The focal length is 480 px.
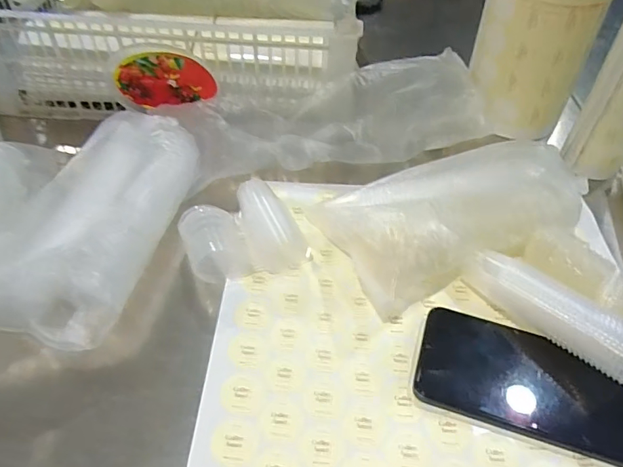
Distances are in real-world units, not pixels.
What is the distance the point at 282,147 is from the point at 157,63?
0.529ft

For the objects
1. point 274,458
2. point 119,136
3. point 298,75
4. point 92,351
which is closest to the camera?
point 274,458

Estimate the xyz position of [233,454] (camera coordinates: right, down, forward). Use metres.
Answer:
(-0.048, 0.135, 0.292)

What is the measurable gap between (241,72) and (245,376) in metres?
0.310

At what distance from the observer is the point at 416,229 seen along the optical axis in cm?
36.6

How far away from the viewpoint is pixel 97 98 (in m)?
0.528

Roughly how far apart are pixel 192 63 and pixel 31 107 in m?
0.204

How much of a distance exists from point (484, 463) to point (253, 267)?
8.47 inches

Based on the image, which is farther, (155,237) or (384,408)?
(155,237)

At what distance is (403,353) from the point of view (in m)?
0.342

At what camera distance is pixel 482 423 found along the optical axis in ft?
1.010

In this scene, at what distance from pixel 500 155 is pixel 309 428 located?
270 millimetres

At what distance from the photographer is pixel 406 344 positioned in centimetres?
34.7

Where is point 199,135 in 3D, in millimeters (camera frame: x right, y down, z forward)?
(-107, -94, 458)

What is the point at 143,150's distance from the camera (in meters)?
0.428

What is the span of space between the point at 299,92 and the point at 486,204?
0.746 ft

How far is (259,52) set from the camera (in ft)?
1.545

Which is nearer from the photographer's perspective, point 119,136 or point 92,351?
point 92,351

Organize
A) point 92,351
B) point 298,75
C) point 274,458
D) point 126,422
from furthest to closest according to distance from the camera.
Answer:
point 298,75 > point 126,422 > point 92,351 > point 274,458

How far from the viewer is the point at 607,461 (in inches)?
11.54

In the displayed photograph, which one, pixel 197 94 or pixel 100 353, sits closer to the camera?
pixel 100 353

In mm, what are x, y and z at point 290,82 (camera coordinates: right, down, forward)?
(-22, -155, 494)

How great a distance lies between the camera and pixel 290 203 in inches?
17.17
